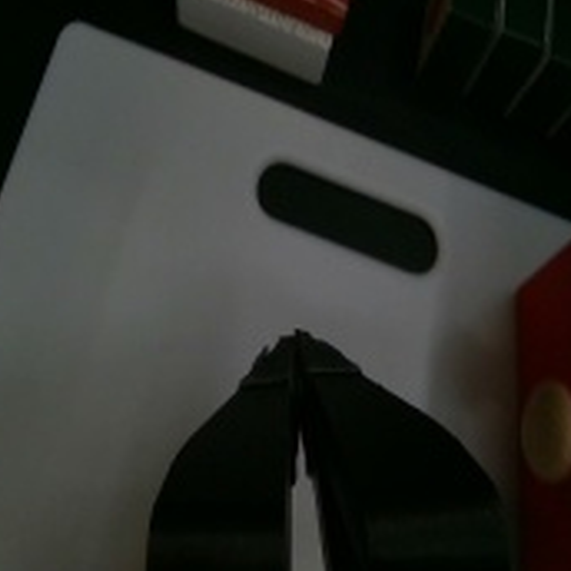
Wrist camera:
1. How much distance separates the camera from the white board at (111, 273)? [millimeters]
222
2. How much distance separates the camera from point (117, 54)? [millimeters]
253
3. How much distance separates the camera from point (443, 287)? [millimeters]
250
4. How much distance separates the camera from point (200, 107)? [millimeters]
254
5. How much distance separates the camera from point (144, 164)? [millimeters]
240
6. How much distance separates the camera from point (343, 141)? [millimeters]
265
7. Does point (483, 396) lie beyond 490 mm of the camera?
no
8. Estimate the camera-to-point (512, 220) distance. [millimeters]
268
